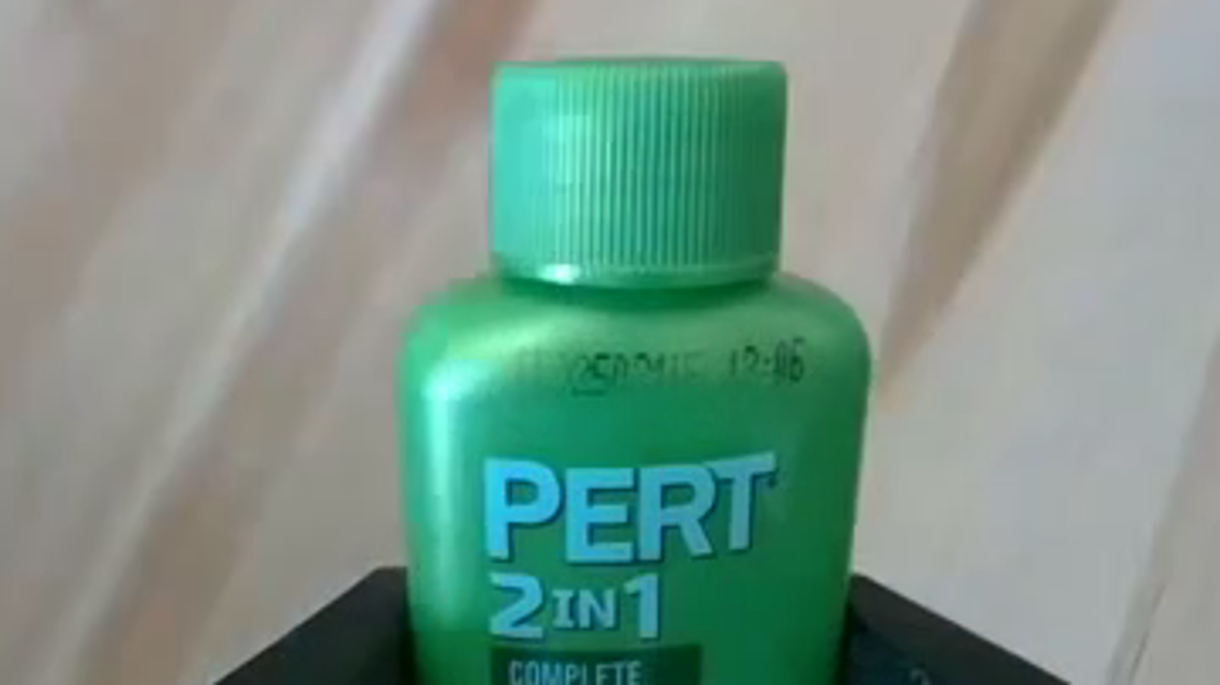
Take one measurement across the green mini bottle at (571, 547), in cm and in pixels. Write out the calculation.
Physical span ≈ 3.6 cm
Endpoints: (408, 547), (852, 547)
Apparent span = 852 - 408 = 444 px
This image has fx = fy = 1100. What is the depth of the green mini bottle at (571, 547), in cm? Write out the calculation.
Depth = focal length · physical span / apparent span = 1100 · 3.6 / 444 = 8.9 cm
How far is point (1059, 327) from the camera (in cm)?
22.8
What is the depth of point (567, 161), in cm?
8.0
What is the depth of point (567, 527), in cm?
8.1
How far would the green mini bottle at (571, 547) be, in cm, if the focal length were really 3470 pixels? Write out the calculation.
Depth = focal length · physical span / apparent span = 3470 · 3.6 / 444 = 28.1 cm
